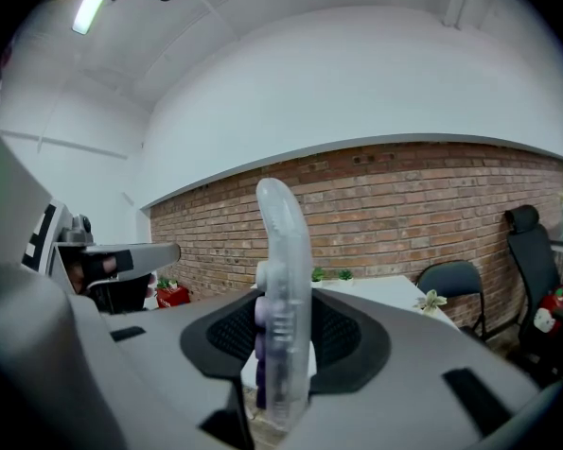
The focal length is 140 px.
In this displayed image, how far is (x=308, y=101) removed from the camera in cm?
58.0

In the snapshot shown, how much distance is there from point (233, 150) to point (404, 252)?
3.525 feet

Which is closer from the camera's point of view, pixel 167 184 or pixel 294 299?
pixel 294 299

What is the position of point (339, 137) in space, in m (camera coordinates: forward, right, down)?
(0.543, 0.255, -0.388)

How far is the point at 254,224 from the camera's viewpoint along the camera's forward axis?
875 mm

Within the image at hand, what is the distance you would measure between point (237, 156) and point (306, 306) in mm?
830

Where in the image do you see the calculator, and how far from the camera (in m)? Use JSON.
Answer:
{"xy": [284, 300], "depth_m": 0.087}

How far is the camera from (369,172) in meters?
0.620

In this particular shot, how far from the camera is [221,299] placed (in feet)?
0.278

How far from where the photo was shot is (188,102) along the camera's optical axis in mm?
961

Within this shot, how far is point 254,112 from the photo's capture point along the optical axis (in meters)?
0.697

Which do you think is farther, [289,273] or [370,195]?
[370,195]

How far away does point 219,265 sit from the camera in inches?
39.43

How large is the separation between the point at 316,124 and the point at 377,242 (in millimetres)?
645

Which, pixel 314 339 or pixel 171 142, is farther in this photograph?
pixel 171 142

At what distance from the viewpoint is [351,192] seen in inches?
25.99

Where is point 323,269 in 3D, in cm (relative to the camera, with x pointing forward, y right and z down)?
(72.5, 21.9, 24.0)
